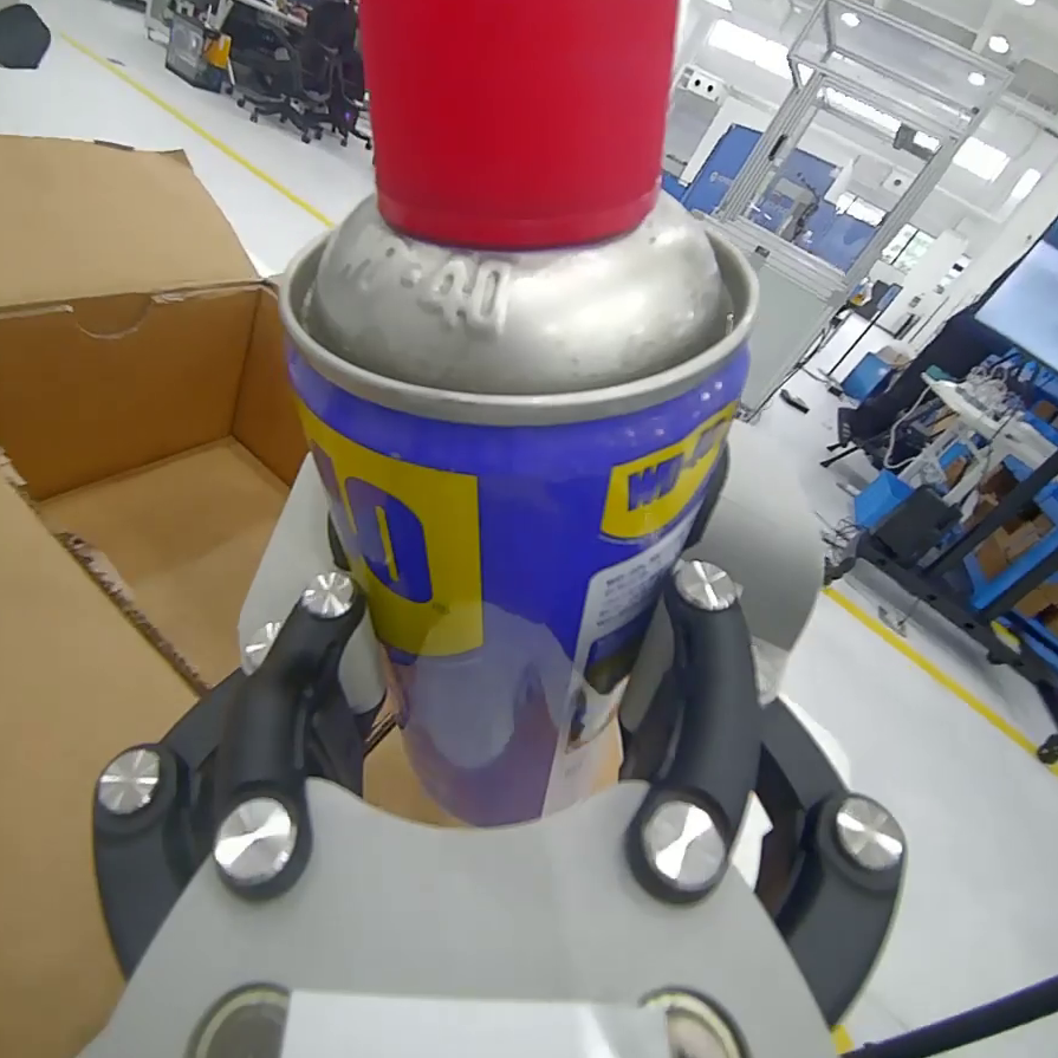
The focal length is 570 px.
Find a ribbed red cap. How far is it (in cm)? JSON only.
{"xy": [517, 27], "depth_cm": 5.1}
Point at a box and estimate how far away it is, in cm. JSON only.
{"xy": [65, 383], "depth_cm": 33.7}
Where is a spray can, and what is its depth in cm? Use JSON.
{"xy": [517, 339], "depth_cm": 6.3}
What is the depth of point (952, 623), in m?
2.38
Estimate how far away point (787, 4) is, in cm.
481.7
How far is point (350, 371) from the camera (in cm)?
6.5
